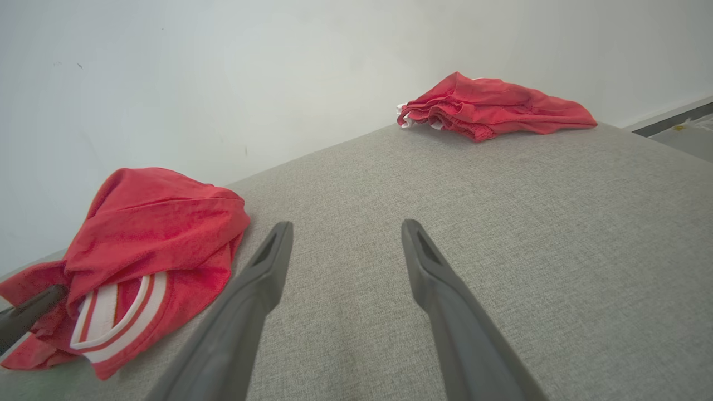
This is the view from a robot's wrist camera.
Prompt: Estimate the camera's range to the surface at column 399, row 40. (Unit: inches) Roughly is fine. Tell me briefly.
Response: Close to 20 in.

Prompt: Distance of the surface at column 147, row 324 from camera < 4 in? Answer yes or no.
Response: no

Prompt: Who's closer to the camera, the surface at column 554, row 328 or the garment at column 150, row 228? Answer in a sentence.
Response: The surface at column 554, row 328 is nearer the lens.

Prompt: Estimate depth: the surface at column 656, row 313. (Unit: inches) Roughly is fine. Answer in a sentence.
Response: The surface at column 656, row 313 sits about 5 in away.

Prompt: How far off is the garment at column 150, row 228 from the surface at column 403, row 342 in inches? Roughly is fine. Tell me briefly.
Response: About 8 in apart.

